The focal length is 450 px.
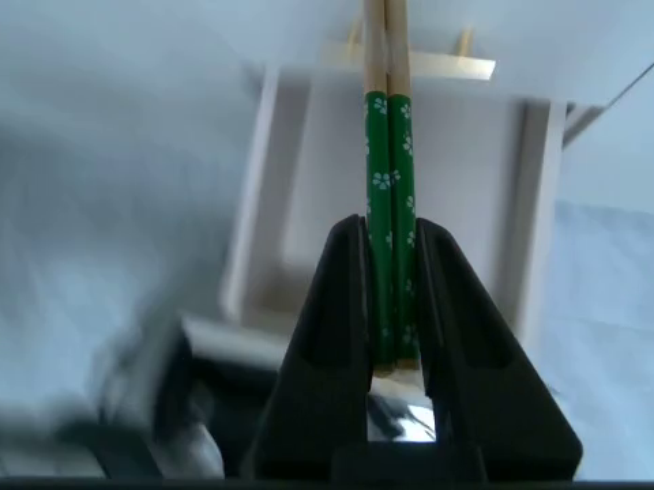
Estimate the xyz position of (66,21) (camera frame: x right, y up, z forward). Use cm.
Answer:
(-25.9, 22.3, 45.6)

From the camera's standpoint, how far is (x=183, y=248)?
1089 mm

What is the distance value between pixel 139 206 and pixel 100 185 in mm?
118

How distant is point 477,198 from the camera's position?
24.89 inches

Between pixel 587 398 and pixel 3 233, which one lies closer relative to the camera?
pixel 587 398

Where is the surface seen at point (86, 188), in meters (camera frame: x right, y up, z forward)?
(-0.596, 0.141, 1.141)

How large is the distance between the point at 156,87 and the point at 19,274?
2.726ft

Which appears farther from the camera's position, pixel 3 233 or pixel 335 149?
pixel 3 233

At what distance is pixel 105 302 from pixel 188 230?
283 mm

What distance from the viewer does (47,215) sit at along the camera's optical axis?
45.88 inches

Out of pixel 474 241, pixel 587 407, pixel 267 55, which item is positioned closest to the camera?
pixel 267 55

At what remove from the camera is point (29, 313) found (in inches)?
46.58

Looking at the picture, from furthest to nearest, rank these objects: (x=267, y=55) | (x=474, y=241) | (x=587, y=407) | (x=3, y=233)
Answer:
(x=3, y=233) > (x=587, y=407) > (x=474, y=241) > (x=267, y=55)

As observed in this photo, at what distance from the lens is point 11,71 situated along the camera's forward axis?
26.28 inches

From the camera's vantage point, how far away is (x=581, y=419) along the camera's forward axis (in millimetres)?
897

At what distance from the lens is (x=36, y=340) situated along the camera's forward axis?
3.882 feet

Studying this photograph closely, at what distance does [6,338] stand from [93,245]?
35.3cm

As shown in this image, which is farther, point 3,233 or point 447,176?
point 3,233

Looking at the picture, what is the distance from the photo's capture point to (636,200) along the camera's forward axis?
81.7 cm

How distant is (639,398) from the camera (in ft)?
2.888

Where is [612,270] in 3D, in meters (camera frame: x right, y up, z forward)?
(0.607, -0.054, 0.910)

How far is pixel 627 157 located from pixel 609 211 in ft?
1.248

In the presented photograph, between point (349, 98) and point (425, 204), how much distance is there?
0.620ft
